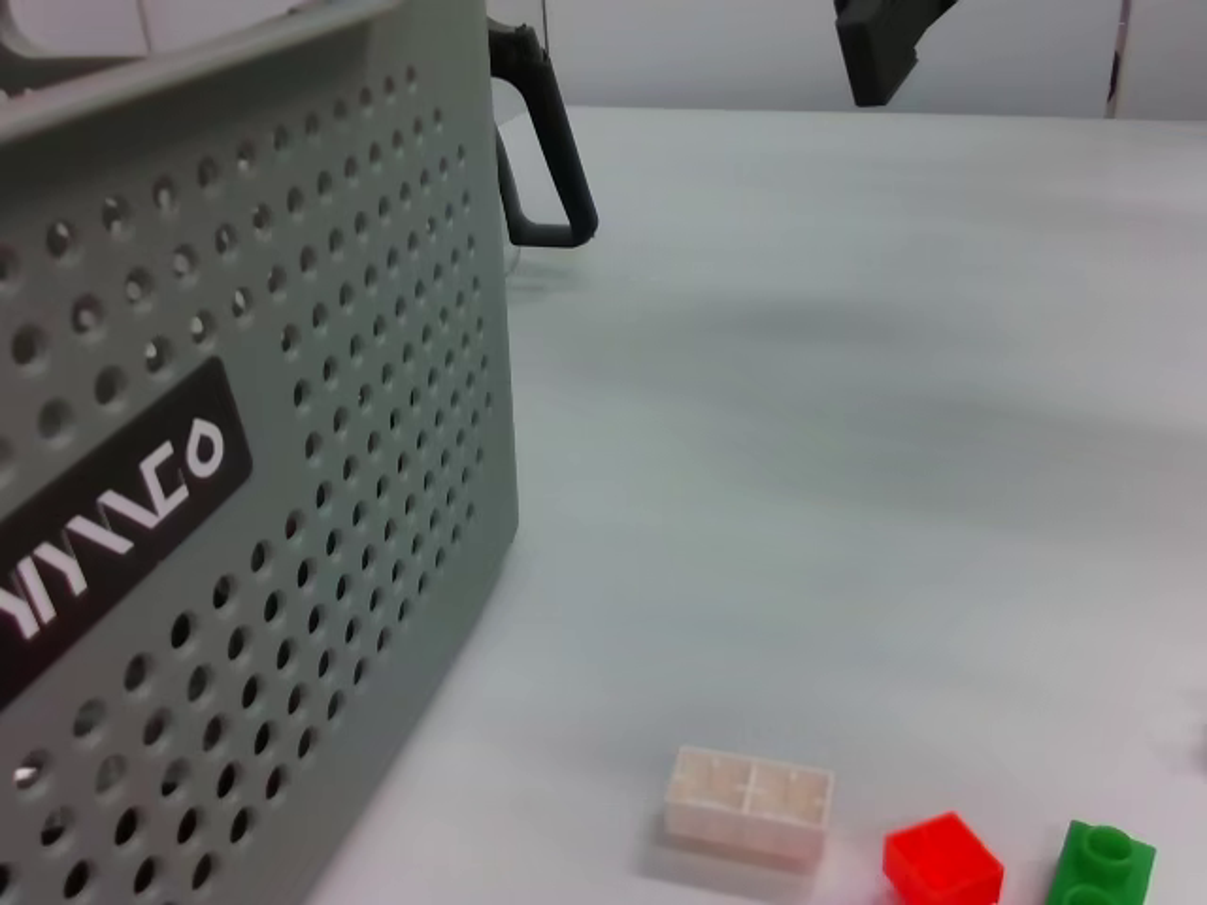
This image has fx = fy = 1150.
- Would you mind estimating how wide the pale block seen at (753, 806) is in centimeters? Answer in JSON.
- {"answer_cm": 1.9}
- How long is the pale block seen at (753, 806), as best you can tell in centimeters? Answer in JSON.
- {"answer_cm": 3.2}
- Need depth of the small red block seen at (942, 862) from the camera. Use centimeters. Answer in JSON.
- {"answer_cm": 21.4}
